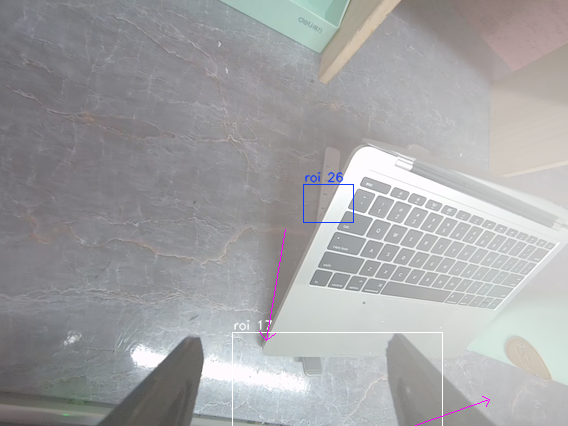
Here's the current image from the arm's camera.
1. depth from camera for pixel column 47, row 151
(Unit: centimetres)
About 20.4 centimetres
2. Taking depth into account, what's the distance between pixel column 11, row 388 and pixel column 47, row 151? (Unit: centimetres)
About 16.8 centimetres
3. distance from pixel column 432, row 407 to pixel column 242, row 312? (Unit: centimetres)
About 20.7 centimetres
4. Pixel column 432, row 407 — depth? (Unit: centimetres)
About 6.4 centimetres
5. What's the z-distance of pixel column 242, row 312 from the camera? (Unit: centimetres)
About 24.8 centimetres
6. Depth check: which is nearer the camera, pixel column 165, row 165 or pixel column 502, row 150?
Pixel column 165, row 165
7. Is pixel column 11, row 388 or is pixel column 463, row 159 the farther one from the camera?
Pixel column 463, row 159
